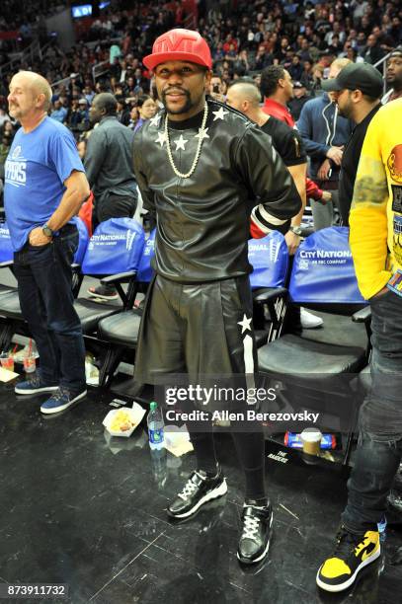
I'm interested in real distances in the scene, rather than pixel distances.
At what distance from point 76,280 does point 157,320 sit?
1918 millimetres

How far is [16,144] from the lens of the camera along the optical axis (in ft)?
9.27

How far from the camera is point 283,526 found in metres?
2.15

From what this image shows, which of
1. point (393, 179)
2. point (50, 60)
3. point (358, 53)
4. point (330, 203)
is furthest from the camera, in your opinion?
point (50, 60)

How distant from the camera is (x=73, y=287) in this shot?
376cm

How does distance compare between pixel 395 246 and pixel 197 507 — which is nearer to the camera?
pixel 395 246

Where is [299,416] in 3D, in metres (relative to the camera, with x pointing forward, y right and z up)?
(2.73, 0.47, -0.55)

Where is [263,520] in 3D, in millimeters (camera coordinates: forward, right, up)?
(2078, 226, -794)

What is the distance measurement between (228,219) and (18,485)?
1.51 meters

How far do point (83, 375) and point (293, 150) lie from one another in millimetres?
1780

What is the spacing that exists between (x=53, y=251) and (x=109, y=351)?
701 millimetres

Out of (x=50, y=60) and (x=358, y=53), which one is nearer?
(x=358, y=53)

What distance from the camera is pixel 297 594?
72.4 inches

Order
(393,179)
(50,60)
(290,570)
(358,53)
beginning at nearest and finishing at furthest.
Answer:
(393,179) < (290,570) < (358,53) < (50,60)

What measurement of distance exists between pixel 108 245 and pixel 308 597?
2461 mm

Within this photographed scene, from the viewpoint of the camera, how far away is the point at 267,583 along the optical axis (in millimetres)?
1890

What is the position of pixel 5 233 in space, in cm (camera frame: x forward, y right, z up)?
(422, -144, 51)

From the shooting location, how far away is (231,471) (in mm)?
2482

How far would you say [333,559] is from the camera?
186 centimetres

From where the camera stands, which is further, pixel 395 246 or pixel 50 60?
pixel 50 60

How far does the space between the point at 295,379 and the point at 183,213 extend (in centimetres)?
100

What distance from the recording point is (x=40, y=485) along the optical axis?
247cm

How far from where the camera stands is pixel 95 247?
374 cm
